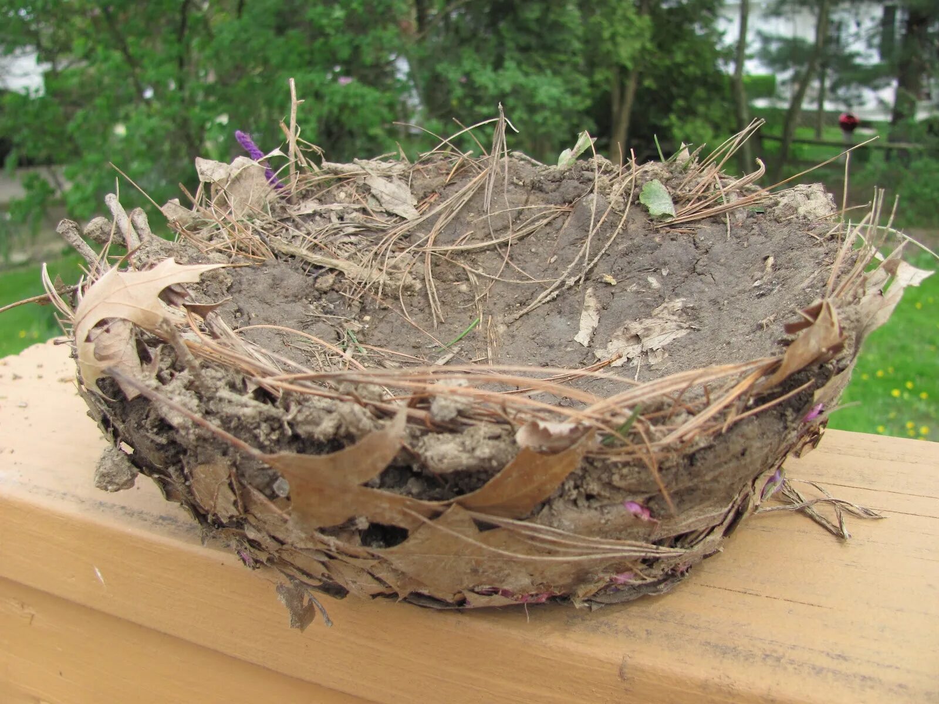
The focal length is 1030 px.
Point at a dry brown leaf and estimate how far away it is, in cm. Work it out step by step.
Pixel: (483, 559)
Opposite edges: (378, 550), (622, 561)
Size in the image = sqrt((622 - 378)**2 + (561 - 550)**2) = 244 px
Actual size ~ 4.4 cm
Distance = focal length * actual size / size in the image = 1030 * 4.4 / 244 = 18.6 cm
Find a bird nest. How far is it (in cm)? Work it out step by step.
Pixel: (476, 368)
Opposite edges: (82, 381), (857, 348)
Size in the image = sqrt((857 - 82)**2 + (381 - 348)**2) = 776 px
Actual size ~ 15.3 cm
Distance = focal length * actual size / size in the image = 1030 * 15.3 / 776 = 20.3 cm
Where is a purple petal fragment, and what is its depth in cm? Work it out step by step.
Pixel: (257, 157)
Opposite edges: (237, 129), (281, 188)
Size in the image = sqrt((281 - 237)**2 + (188 - 129)**2) = 74 px
Actual size ~ 2.0 cm
Distance = focal length * actual size / size in the image = 1030 * 2.0 / 74 = 27.8 cm
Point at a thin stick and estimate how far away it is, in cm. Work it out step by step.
Pixel: (122, 222)
Opposite edges: (108, 193), (136, 248)
Size in the image = sqrt((136 - 108)**2 + (248 - 193)**2) = 62 px
Actual size ~ 1.4 cm
Distance = focal length * actual size / size in the image = 1030 * 1.4 / 62 = 23.3 cm
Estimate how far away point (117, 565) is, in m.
0.240
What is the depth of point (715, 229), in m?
0.270
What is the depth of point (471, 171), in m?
0.311
